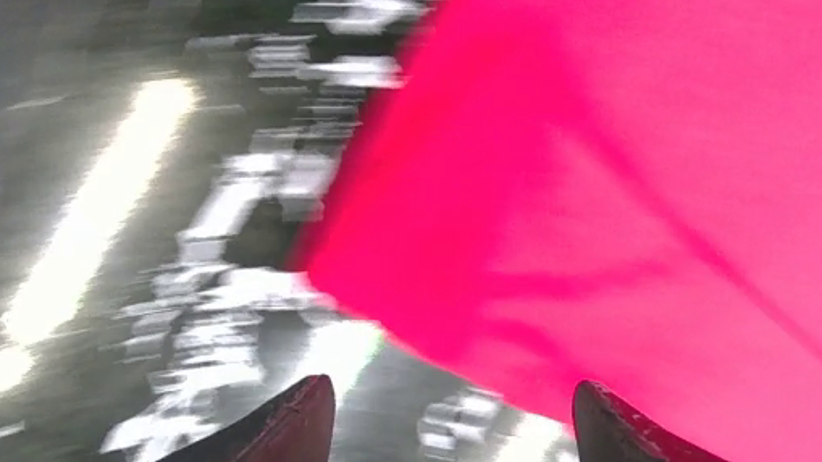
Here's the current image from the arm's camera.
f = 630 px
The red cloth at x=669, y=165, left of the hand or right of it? right
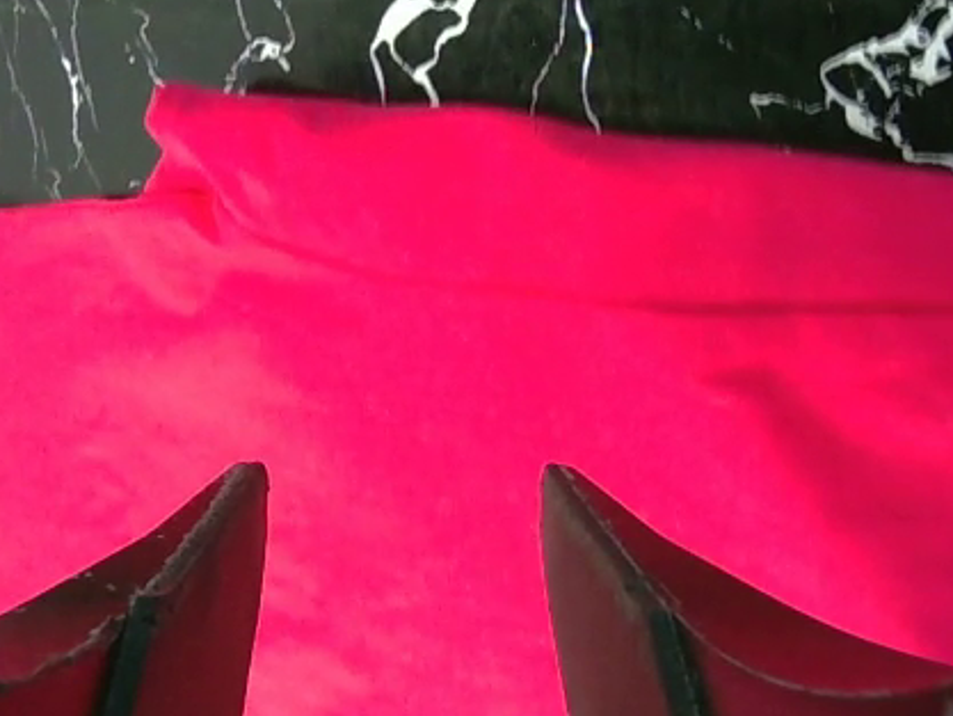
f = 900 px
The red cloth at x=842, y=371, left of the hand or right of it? right
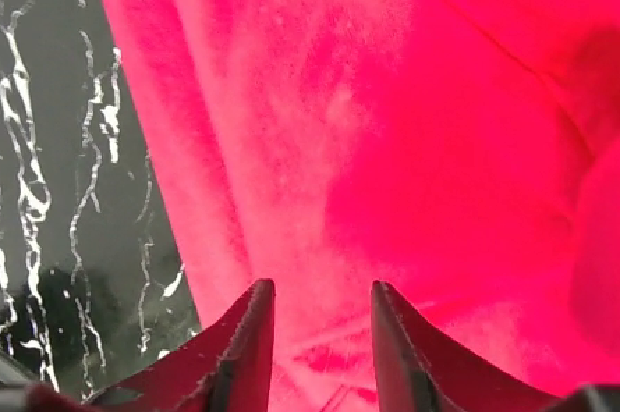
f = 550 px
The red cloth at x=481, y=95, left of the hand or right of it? right
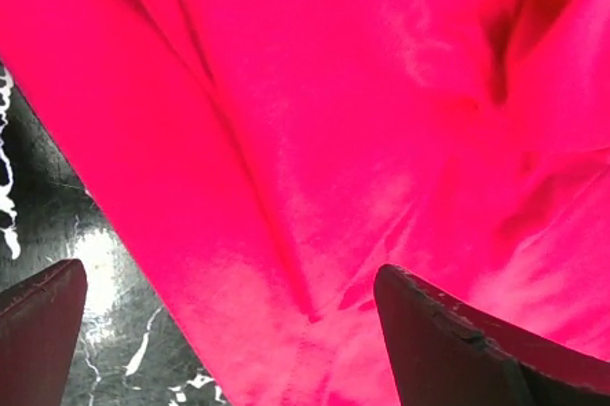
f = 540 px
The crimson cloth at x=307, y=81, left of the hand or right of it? right
